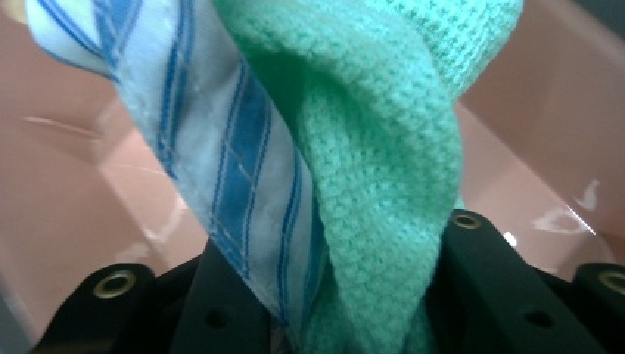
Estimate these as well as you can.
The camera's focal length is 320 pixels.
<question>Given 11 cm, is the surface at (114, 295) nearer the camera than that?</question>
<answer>Yes</answer>
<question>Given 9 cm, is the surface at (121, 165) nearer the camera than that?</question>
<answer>No</answer>
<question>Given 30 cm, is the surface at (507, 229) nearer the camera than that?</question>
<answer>Yes</answer>
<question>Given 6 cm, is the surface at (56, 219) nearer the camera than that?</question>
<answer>No</answer>
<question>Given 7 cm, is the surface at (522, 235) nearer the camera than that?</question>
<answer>No</answer>
